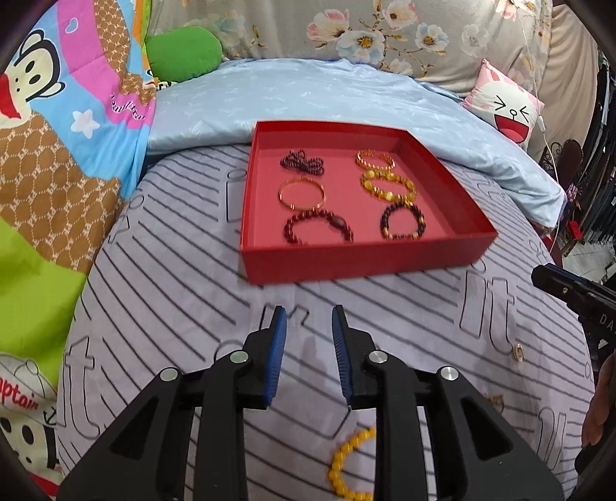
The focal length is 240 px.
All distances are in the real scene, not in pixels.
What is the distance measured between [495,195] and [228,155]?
473mm

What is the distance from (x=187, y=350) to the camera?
15.0 centimetres

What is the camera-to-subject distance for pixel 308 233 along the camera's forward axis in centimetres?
23.1

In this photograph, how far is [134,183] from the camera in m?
0.281

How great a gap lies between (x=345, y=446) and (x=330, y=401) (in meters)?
0.036

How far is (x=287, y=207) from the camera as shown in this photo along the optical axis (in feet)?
0.828

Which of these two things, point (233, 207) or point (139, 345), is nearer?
point (139, 345)

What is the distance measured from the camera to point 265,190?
270 millimetres

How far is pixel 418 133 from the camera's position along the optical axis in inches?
14.36

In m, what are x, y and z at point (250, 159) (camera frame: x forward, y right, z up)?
(0.225, -0.059, 0.093)

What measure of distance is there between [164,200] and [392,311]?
0.280 meters

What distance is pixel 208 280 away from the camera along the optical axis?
19.0cm

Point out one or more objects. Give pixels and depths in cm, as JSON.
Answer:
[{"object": "light blue quilt", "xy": [308, 96], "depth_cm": 43.5}, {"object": "striped sheet", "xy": [173, 269], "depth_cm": 19.2}]

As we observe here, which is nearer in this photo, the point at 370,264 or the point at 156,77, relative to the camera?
the point at 370,264

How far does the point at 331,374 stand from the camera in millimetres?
150

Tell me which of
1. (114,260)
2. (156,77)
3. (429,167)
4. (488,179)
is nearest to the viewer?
(114,260)

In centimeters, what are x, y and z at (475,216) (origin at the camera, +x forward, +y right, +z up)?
(21.3, 18.5, 3.8)

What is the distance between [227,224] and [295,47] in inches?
39.40
